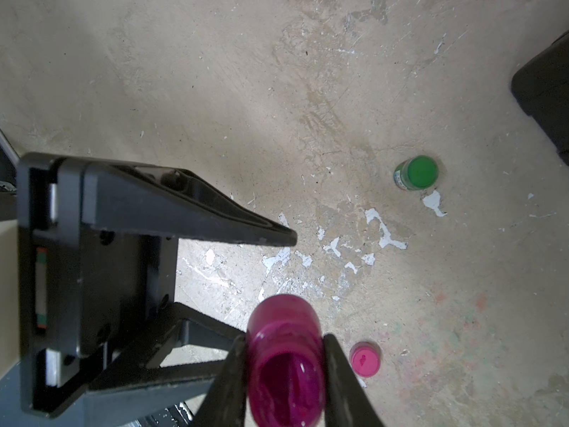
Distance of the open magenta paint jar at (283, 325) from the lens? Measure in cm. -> It's roughly 8.3 centimeters from the lens.
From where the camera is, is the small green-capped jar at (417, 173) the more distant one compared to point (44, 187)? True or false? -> True.
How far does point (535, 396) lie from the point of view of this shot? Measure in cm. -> It's 28.3 centimeters away.
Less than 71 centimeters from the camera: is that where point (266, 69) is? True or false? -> True.
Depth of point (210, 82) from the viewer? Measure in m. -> Close to 0.292 meters.
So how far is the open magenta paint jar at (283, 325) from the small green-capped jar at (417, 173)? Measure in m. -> Straight line: 0.230 meters.
